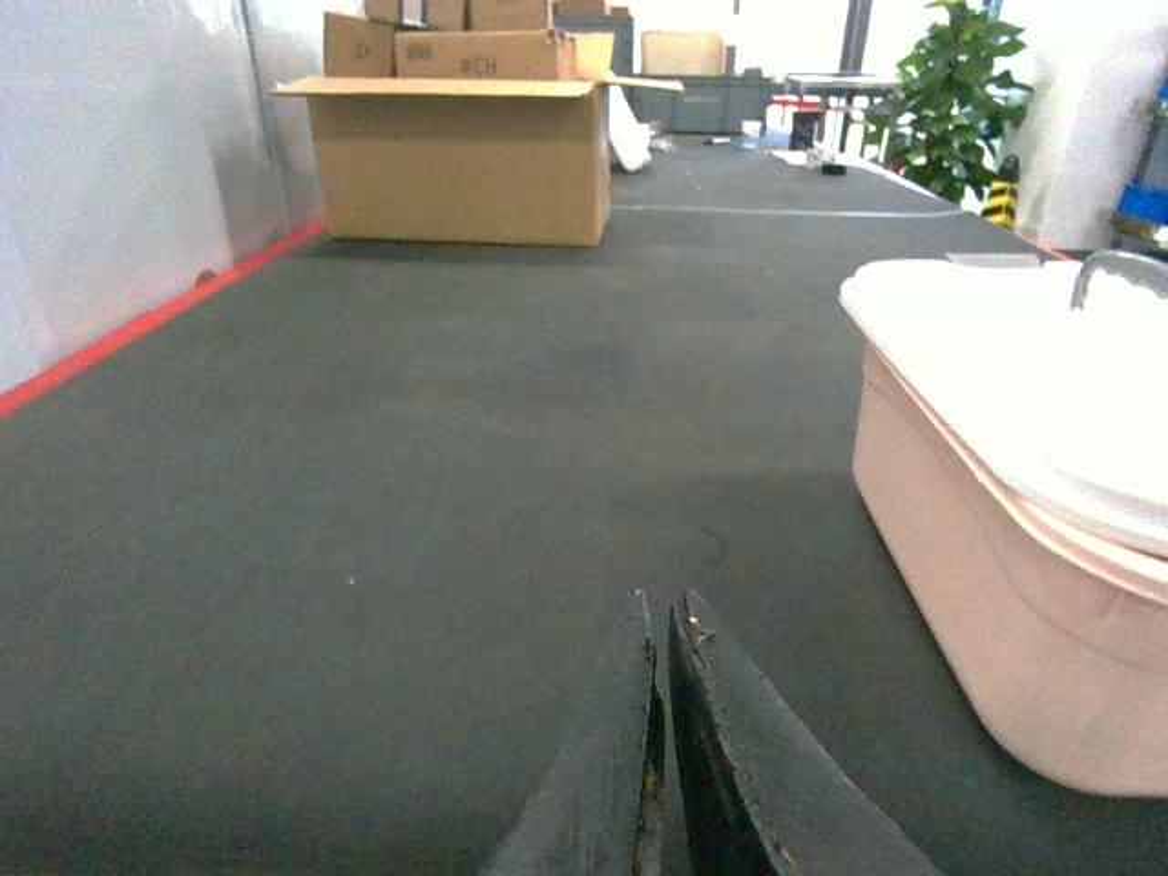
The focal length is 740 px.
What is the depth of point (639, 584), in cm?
46.0
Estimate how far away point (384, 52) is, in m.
1.16
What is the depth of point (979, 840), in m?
0.32
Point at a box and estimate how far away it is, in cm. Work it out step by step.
Location: (358, 44)
Edges: (323, 44), (393, 44)
Size in pixels = 393 − 323 = 70 px
Real size ≈ 11.5 cm
Distance = focal length × real size ÷ size in pixels = 740 × 11.5 ÷ 70 = 121.6 cm
